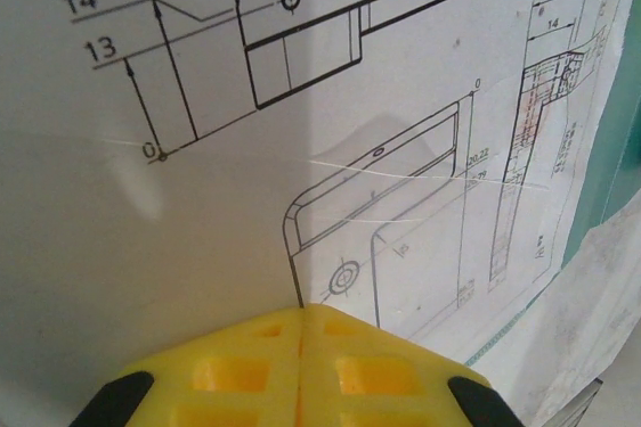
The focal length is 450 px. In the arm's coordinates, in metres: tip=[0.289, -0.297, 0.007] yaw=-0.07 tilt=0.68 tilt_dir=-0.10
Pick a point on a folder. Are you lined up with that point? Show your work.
Folder: at (624, 136)
Spot straight below the gripper: (292, 321)
Offset right in the picture ≈ 0.168 m
Offset up in the picture ≈ 0.001 m
Picture right, in the arm's axes = (cos(yaw), sin(yaw)) = (cos(-0.07), sin(-0.07)) = (0.998, -0.070)
Picture up, in the arm's axes = (-sin(yaw), cos(yaw)) = (0.070, 0.998)
Move = offset right * picture right + offset up * picture up = 0.168 * (0.998, -0.070) + 0.001 * (0.070, 0.998) = (0.168, -0.011) m
New position = tip + move = (0.289, -0.297) + (0.168, -0.011) = (0.457, -0.308) m
Distance to move = sqrt(0.168^2 + (-0.011)^2) = 0.168 m
Lined up (within 0.02 m)? 0.168 >= 0.02, so no
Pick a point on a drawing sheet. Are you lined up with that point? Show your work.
Drawing sheet: at (218, 204)
Spot straight below the gripper: (292, 321)
Offset right in the picture ≈ -0.015 m
Offset up in the picture ≈ 0.036 m
Picture right, in the arm's axes = (cos(yaw), sin(yaw)) = (cos(-0.07), sin(-0.07)) = (0.998, -0.070)
Picture up, in the arm's axes = (-sin(yaw), cos(yaw)) = (0.070, 0.998)
Move = offset right * picture right + offset up * picture up = -0.015 * (0.998, -0.070) + 0.036 * (0.070, 0.998) = (-0.012, 0.037) m
New position = tip + move = (0.289, -0.297) + (-0.012, 0.037) = (0.277, -0.260) m
Distance to move = sqrt((-0.012)^2 + 0.037^2) = 0.039 m
Lined up (within 0.02 m)? 0.039 >= 0.02, so no
